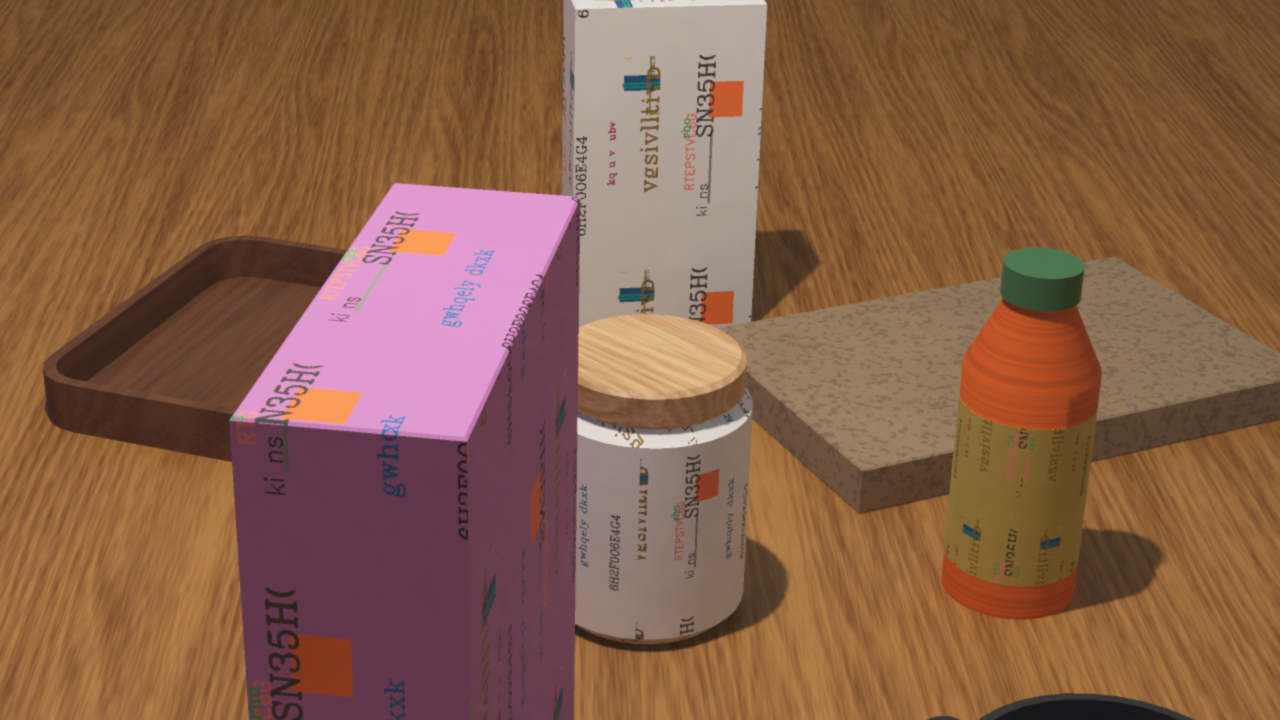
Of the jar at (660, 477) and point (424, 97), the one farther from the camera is point (424, 97).
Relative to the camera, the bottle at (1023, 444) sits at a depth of 803 millimetres.
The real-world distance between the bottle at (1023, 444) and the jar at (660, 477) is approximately 138 millimetres.
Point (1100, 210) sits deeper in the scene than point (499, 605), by 659 millimetres.
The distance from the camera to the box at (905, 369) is 987 millimetres.
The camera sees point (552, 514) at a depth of 652 millimetres.
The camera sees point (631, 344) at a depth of 803 millimetres.
